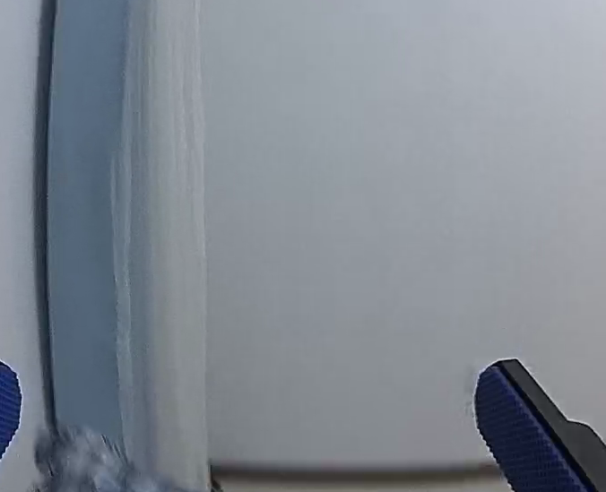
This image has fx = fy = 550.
Point <337, 454> has a depth from the camera of 1.54 m.
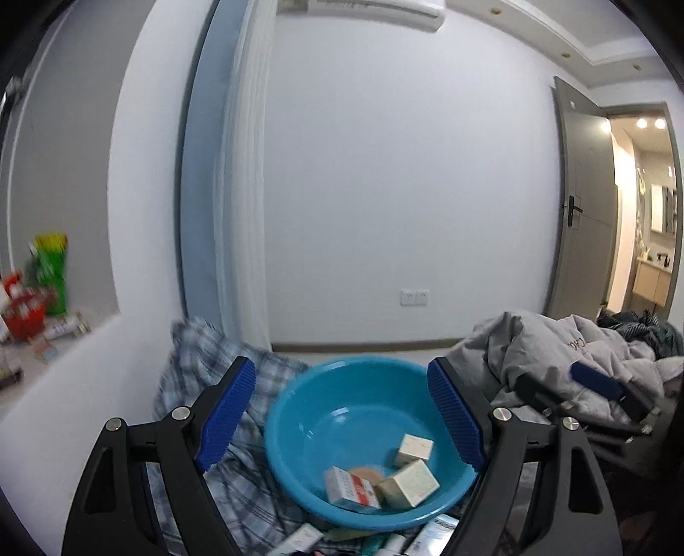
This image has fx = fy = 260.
Point <550, 274> has a depth from the camera of 1.53 m.
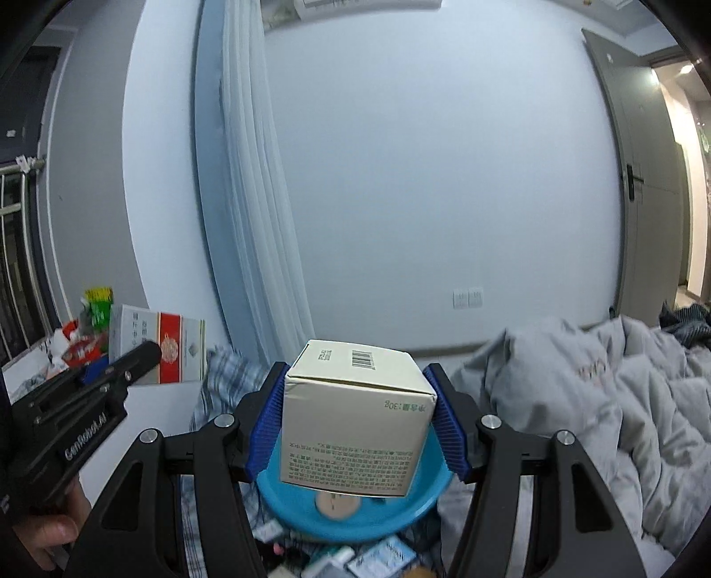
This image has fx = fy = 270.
Point <172, 183> has a depth from the camera of 0.67 m.
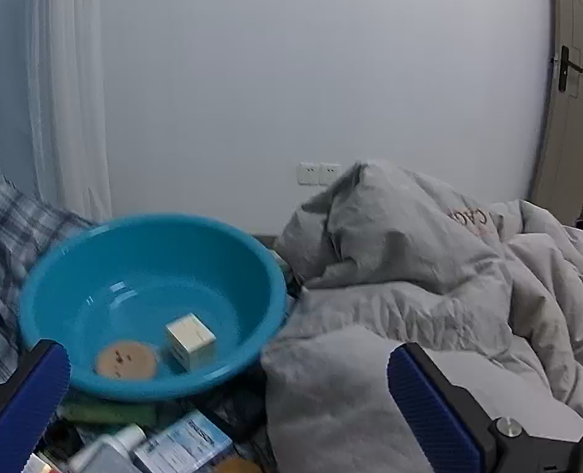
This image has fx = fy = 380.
Point <180, 91> has a depth from the camera of 1.32 m.
